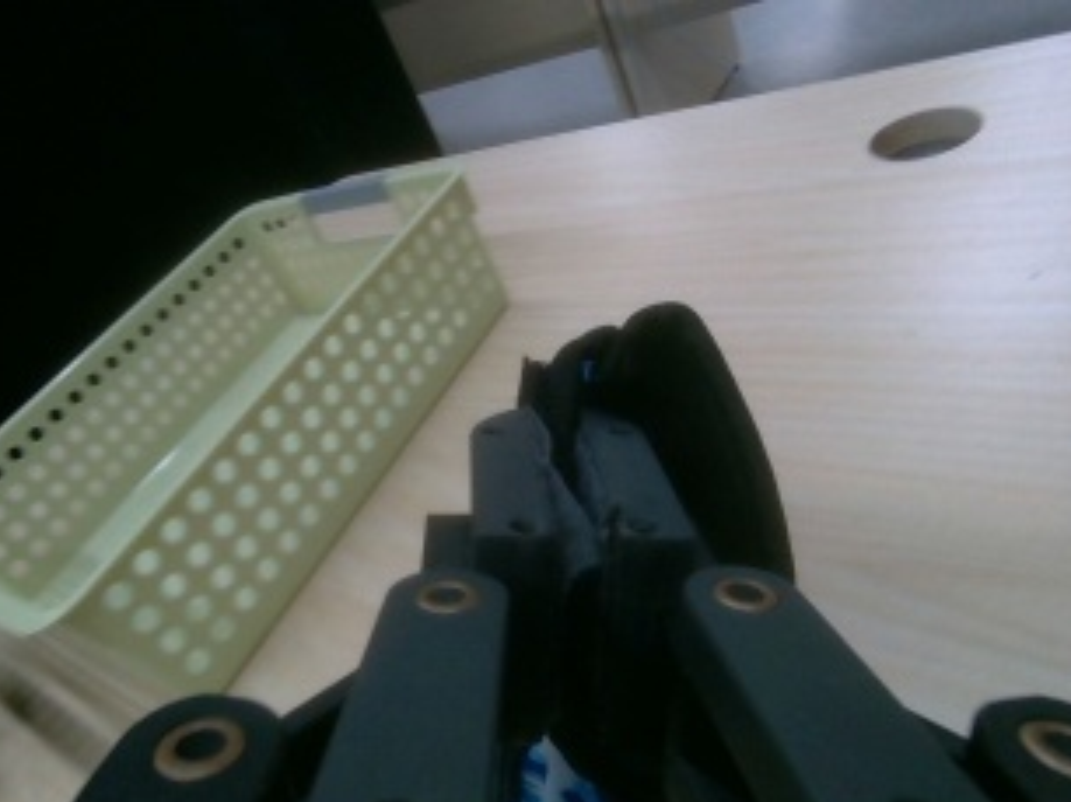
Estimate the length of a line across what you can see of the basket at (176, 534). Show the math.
Real span ≈ 27.1 cm
Edges: (28, 632), (474, 227)
Span in pixels = √((474 - 28)² + (632 - 227)²) = 602 px
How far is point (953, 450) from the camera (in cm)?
25.0
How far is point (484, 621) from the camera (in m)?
0.067
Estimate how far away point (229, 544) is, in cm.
30.7
